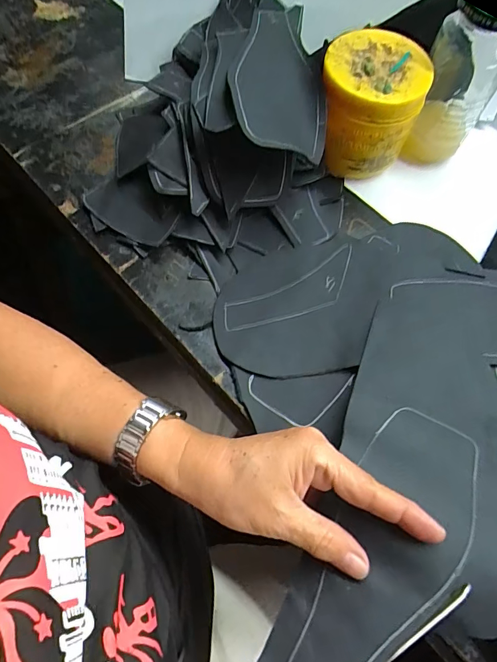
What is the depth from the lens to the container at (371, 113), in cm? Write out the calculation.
Edges: (374, 28), (374, 177)
True size parallel to the image plane ≈ 13.1 cm
Size in pixels = 177 - 28 = 149 px
Focal length ≈ 410 px
Distance from the camera = focal length * true size / size in pixels = 410 * 13.1 / 149 = 36.0 cm
